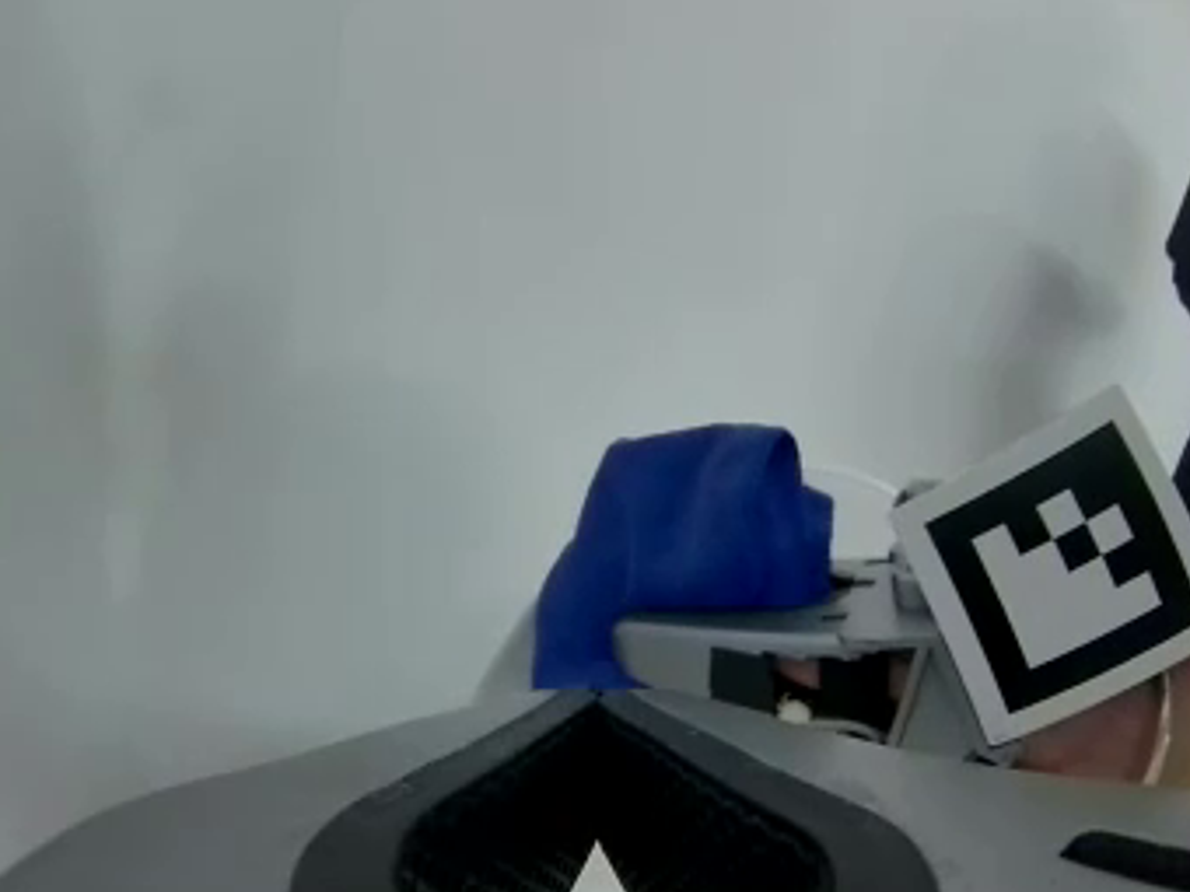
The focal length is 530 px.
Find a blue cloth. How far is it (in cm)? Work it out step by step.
Pixel: (698, 522)
Opposite edges: (561, 557), (827, 557)
Size in the image = 827 - 561 = 266 px
Real size ≈ 10.4 cm
Distance from the camera = focal length · real size / size in the image = 530 · 10.4 / 266 = 20.7 cm
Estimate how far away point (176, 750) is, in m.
0.557
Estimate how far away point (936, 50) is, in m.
0.529
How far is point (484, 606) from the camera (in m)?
0.581
